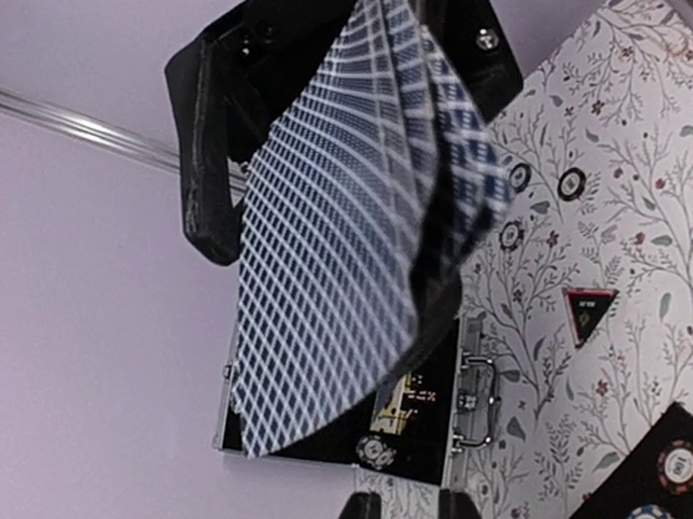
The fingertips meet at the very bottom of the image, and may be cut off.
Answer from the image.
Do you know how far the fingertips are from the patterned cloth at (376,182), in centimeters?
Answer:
About 6.6 cm from the patterned cloth at (376,182).
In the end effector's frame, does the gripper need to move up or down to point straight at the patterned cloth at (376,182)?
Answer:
Go up.
